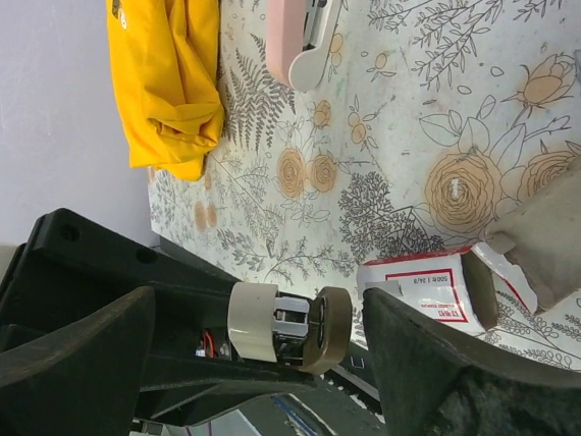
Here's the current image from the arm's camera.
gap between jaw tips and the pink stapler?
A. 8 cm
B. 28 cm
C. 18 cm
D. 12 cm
C
